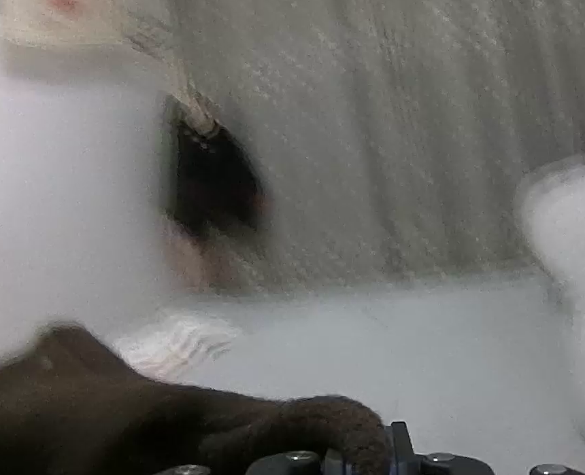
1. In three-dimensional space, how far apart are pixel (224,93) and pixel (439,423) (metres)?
I get 2.52 m.
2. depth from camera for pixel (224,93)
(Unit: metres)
Looks like 2.90 m.
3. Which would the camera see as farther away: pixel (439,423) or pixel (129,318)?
Pixel (129,318), by depth.
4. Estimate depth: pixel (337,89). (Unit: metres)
Maybe 2.55 m.
